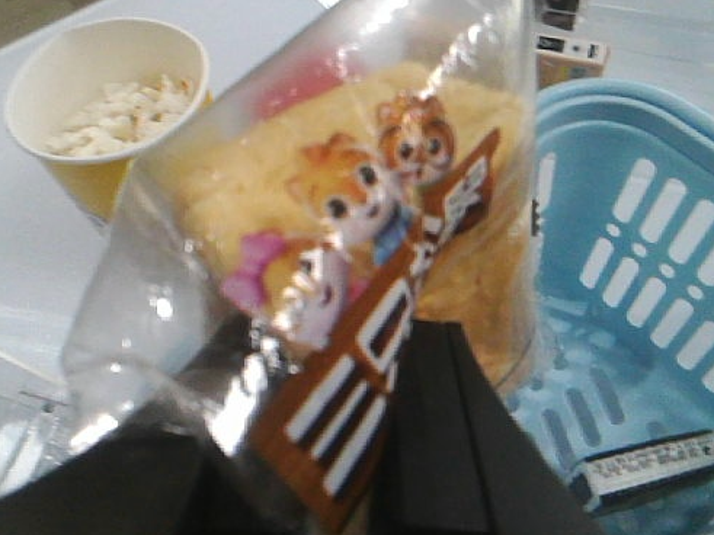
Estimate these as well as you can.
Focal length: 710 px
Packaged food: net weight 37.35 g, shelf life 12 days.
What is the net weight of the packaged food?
The net weight of the packaged food is 37.35 g.
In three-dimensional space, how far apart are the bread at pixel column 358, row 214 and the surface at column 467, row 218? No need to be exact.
0.03 m
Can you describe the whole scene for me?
A dark gripper is holding up a clear plastic package of yellowish-brown food in front of the camera. Behind it on a pale surface is a paper cup with small whitish pieces inside, and on the right is a blue plastic basket with a dark and white labeled item in it.
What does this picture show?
It shows a close view of a packaged snack held by a gripper, with a cup and a plastic basket nearby.
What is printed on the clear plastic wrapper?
It has three cartoon animal faces and a brown band with white lettering.
